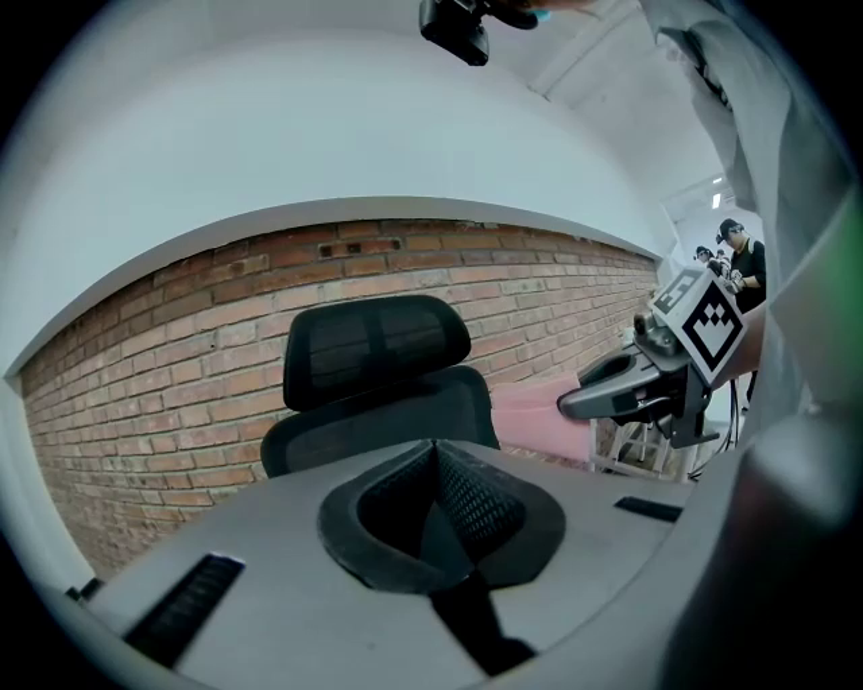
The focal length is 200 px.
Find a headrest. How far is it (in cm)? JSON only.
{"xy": [348, 348], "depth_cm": 34.1}
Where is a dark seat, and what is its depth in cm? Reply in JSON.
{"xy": [372, 379], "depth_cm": 37.6}
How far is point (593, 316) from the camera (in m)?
0.901
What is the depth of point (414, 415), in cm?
46.3
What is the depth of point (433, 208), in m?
0.513
